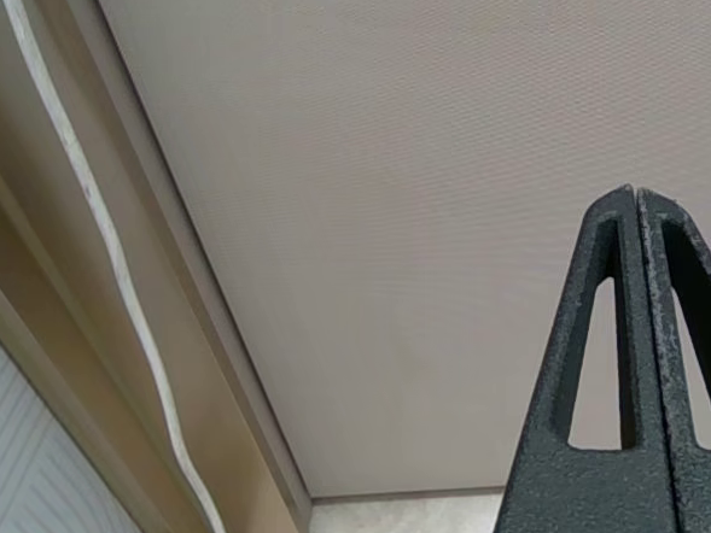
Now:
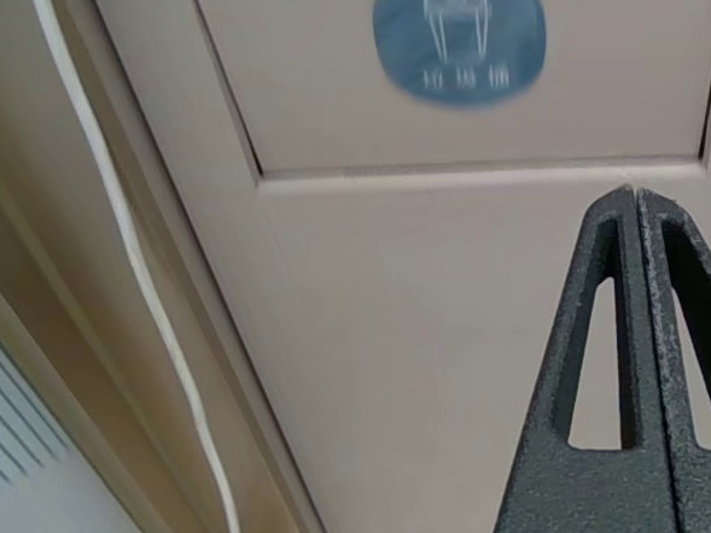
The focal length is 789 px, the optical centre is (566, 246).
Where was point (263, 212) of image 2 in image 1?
[198, 16]
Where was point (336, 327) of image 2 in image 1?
[292, 180]
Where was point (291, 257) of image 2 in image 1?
[233, 79]
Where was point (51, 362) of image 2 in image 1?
out of view
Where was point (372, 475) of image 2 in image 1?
[343, 384]
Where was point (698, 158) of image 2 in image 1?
out of view
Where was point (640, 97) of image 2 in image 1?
out of view
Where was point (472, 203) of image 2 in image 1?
[451, 6]
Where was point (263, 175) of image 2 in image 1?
out of view
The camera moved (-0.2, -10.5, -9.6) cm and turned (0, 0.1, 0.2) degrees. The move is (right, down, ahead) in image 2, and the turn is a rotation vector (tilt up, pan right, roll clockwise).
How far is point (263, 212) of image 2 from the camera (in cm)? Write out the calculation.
Match in image 1: (198, 16)
Lens distortion: small
Without the rotation = (198, 16) rotated by (0, -0.1, -0.2) degrees = (196, 17)
Disparity in y = 17 - 212 = -195 px
Pixels from centre = 17 - 246 = -229 px
Depth = (focal length · move down - pixels from centre · move ahead) / disparity = (789 · (-10.5) - (-229) · (-9.6)) / (-195) = (-8284.5 - 2198.4) / (-195) = -10482.9 / (-195) = 53.8 cm
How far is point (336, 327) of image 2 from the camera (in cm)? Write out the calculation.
Match in image 1: (292, 180)
Lens distortion: small
Without the rotation = (292, 180) rotated by (0, -0.1, -0.2) degrees = (290, 181)
Disparity in y = 181 - 327 = -146 px
Pixels from centre = 181 - 246 = -65 px
Depth = (focal length · move down - pixels from centre · move ahead) / disparity = (789 · (-10.5) - (-65) · (-9.6)) / (-146) = (-8284.5 - 624) / (-146) = -8908.5 / (-146) = 61.0 cm
